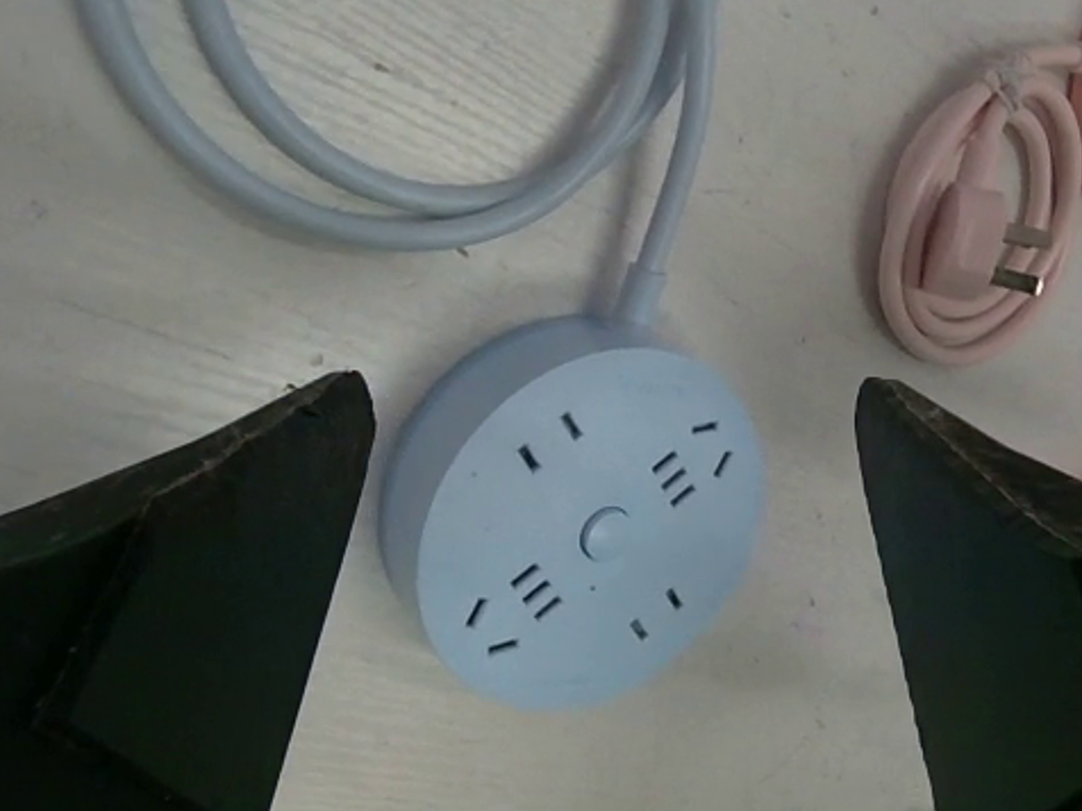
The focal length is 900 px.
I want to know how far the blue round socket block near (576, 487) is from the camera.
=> I'd say 22.1 cm.
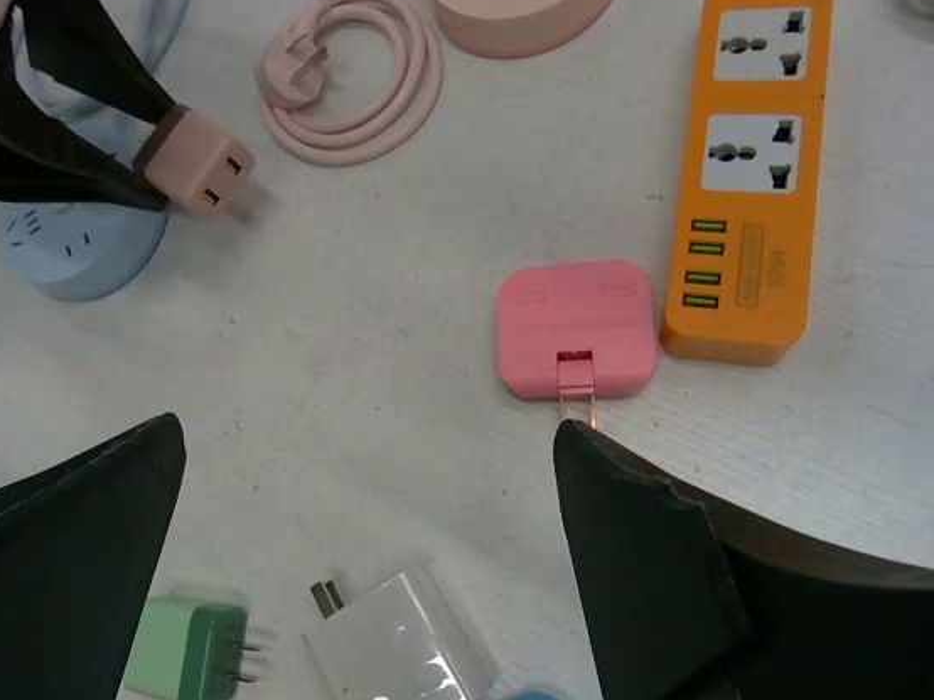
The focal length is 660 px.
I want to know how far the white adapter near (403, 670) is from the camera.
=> I'd say 25.4 cm.
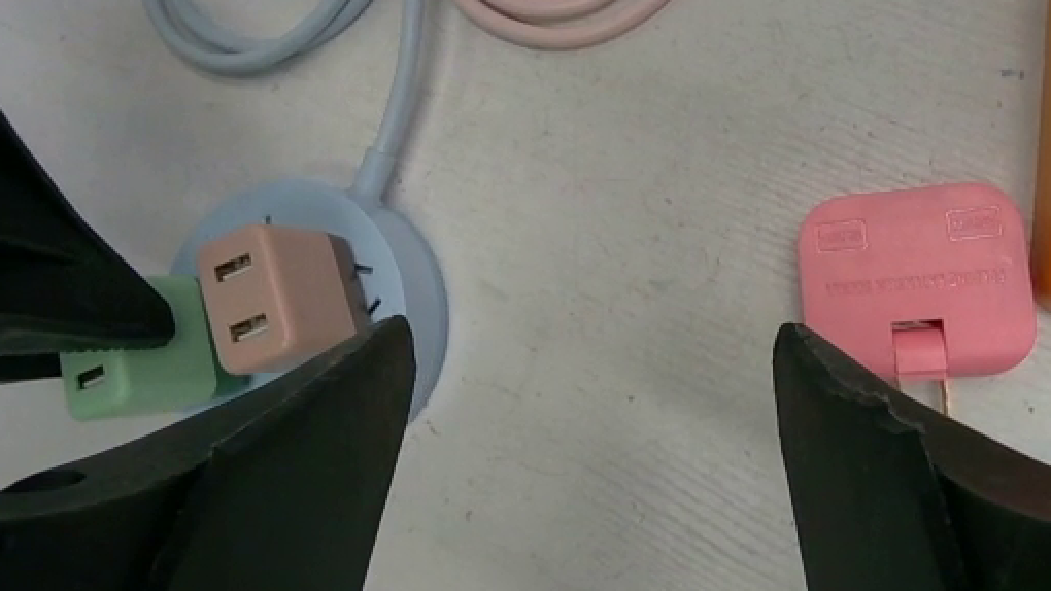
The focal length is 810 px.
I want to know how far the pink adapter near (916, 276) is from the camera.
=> I'd say 23.6 cm.
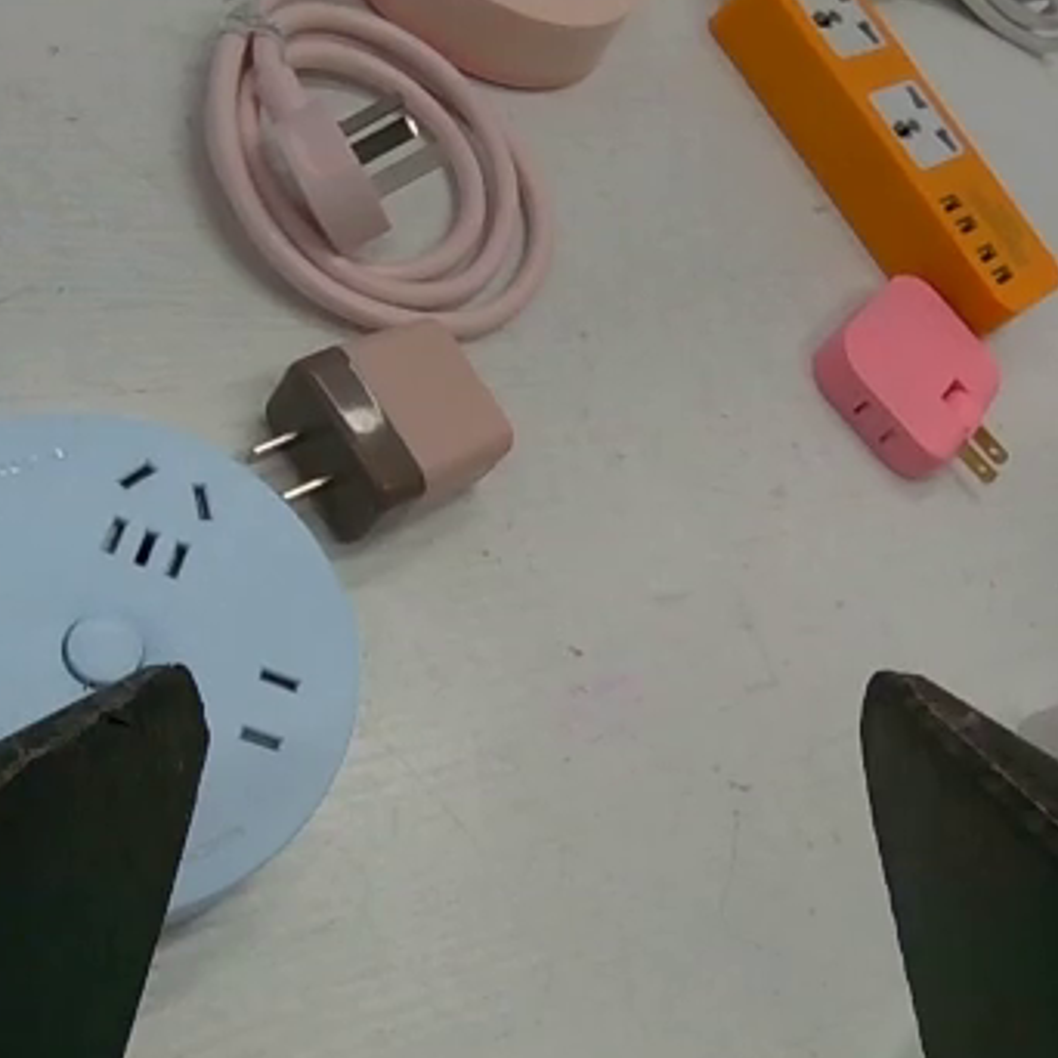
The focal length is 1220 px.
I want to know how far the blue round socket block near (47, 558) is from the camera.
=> I'd say 22.8 cm.
